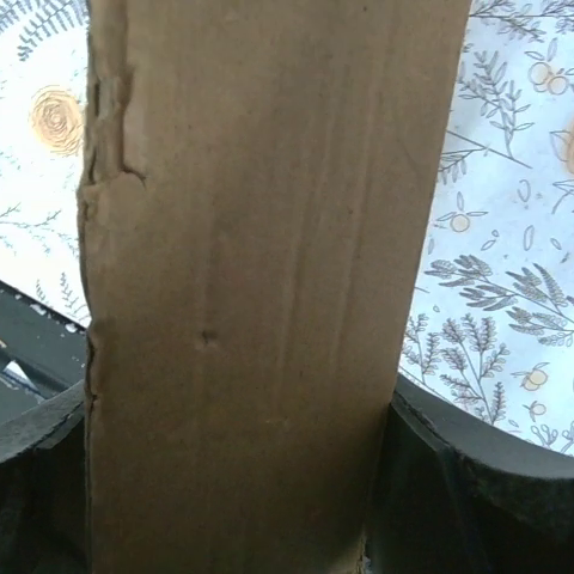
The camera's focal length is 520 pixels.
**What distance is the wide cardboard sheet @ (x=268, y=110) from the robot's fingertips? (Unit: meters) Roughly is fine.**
0.09

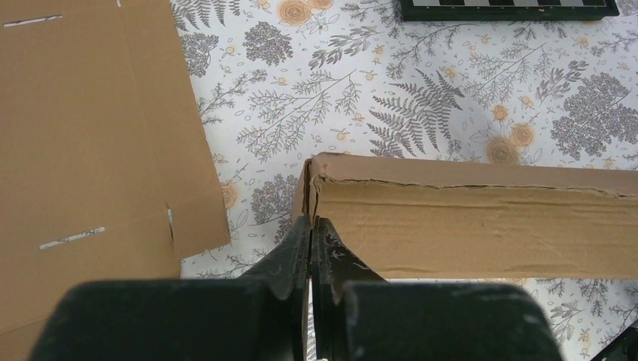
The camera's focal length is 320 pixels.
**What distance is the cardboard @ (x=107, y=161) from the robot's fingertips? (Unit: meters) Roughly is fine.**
0.29

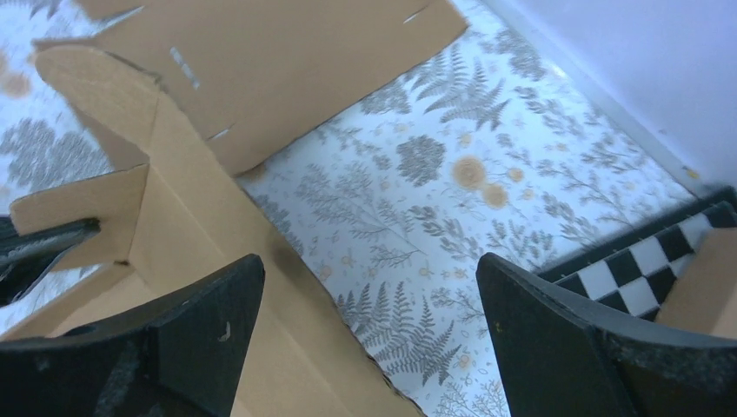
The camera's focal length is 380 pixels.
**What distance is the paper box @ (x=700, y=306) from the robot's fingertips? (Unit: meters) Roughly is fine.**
0.42

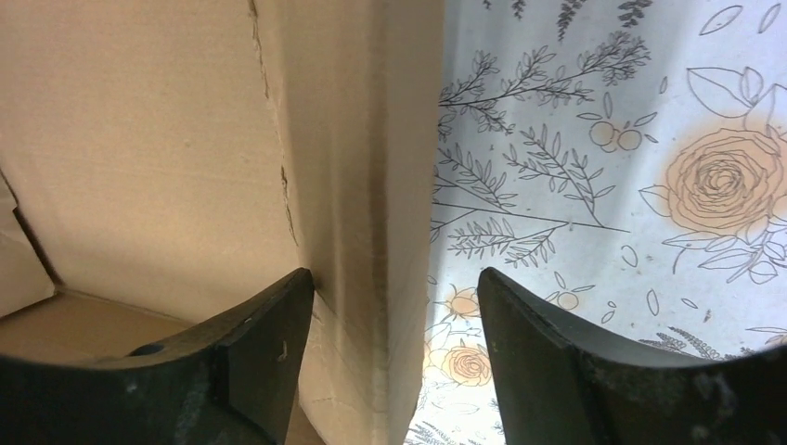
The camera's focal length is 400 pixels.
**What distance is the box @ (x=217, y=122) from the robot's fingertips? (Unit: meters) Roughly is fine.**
0.12

